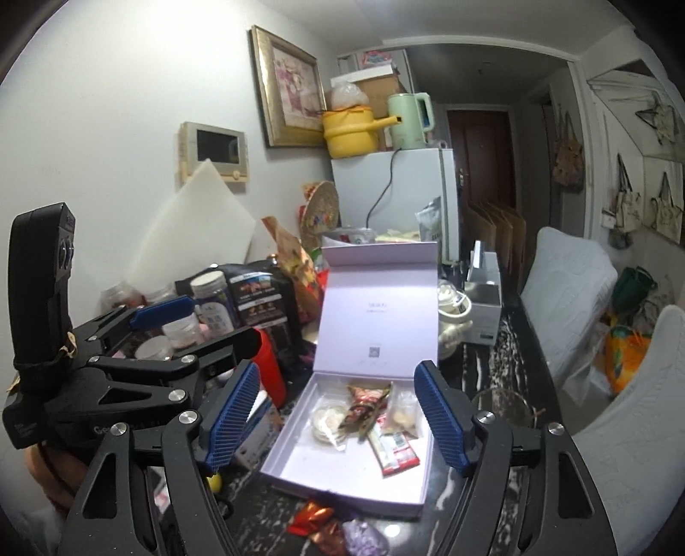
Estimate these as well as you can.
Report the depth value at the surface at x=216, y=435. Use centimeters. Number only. 7
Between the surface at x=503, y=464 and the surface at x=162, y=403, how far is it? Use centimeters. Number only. 12
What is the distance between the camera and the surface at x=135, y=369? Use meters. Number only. 0.09
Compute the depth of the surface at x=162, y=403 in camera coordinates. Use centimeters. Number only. 8
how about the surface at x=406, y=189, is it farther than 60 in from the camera no
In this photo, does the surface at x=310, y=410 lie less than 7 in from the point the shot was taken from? no
